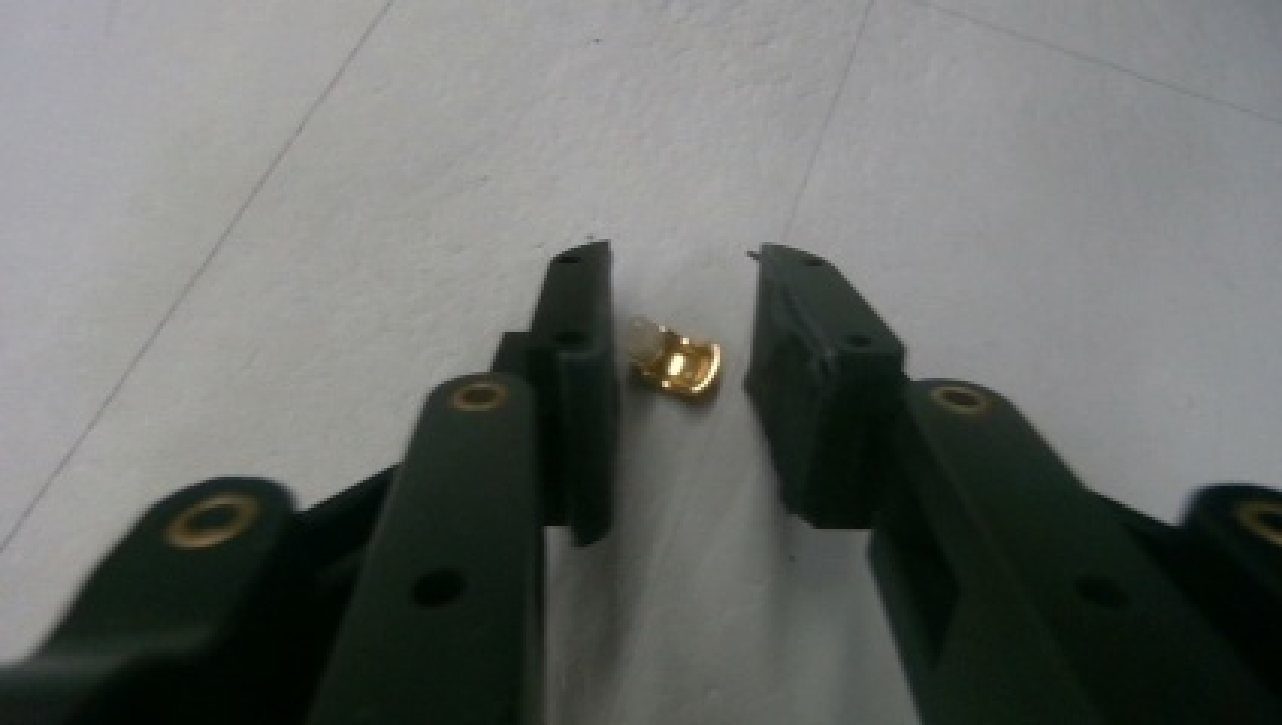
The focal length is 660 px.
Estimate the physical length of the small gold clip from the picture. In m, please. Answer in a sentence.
The longest side of the small gold clip is approximately 0.015m.

